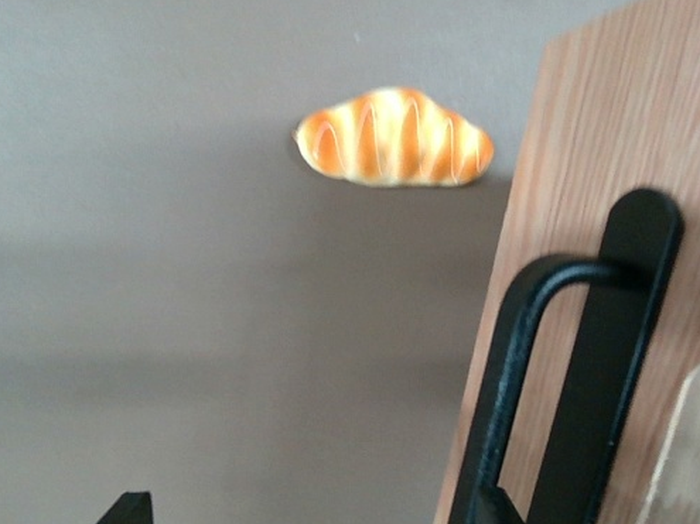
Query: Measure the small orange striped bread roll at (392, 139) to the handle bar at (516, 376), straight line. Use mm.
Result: Around 238mm
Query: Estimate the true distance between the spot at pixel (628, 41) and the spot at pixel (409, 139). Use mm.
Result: Around 193mm
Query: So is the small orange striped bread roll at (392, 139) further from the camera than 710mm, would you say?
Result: No
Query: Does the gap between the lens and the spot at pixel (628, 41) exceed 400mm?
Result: No
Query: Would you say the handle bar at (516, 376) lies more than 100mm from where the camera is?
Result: Yes
